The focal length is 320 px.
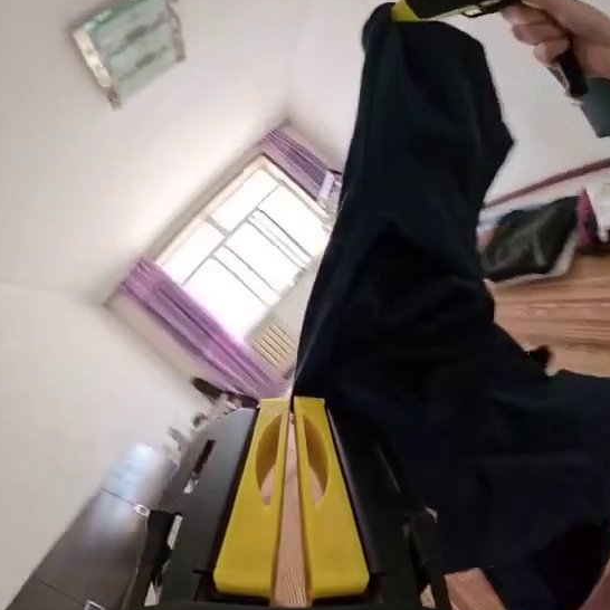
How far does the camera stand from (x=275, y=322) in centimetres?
537.4

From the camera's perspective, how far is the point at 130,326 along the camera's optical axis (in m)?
4.907

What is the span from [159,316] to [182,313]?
16.43 inches

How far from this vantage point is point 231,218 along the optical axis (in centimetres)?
546.7

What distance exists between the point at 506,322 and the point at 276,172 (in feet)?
17.614

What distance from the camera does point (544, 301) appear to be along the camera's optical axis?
827 mm

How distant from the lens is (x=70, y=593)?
708mm

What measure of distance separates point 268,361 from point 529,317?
183.84 inches

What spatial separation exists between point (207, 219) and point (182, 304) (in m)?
1.539

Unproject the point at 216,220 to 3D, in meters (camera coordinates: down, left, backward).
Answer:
(-1.521, 1.500, -5.423)

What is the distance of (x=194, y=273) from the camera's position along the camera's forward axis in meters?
5.304

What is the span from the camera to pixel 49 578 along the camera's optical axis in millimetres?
706

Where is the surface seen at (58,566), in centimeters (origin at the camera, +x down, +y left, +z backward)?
(109.8, 114.6, -79.4)

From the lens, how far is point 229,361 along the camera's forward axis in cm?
505.3

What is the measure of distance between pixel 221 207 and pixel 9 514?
17.392 feet

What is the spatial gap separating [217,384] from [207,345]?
0.678m

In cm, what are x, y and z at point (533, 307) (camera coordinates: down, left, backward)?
(-3.6, -69.9, -84.7)

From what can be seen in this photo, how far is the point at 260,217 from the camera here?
5.543 m
